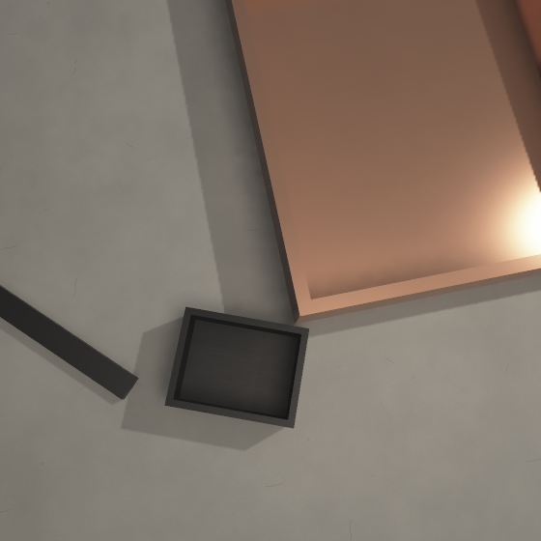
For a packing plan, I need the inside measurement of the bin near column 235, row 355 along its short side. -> 4.6 centimeters.
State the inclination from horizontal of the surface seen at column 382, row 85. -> 0°.
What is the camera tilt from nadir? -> 13°.
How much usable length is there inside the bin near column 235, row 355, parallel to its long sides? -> 6.2 centimeters.
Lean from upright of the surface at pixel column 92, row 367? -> 90°.
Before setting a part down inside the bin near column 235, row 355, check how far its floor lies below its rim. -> 2.3 centimeters.
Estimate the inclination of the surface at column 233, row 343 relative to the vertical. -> 90°.
